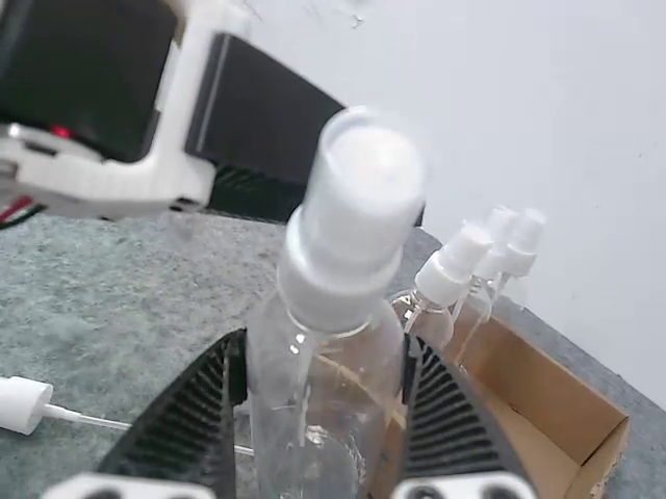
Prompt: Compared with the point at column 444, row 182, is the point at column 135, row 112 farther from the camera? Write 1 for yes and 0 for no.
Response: 0

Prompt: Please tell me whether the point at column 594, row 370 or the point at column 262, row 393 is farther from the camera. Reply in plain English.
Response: Given the point at column 594, row 370 and the point at column 262, row 393, the farther one from the lens is the point at column 594, row 370.

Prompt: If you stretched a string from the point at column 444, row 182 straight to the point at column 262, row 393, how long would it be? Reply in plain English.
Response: The direct distance between the point at column 444, row 182 and the point at column 262, row 393 works out to 46.6 centimetres.

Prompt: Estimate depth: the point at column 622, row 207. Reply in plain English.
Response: The range from the camera to the point at column 622, row 207 is 42.4 centimetres.

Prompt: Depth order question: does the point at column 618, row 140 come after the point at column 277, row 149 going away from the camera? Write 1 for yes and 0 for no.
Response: 1

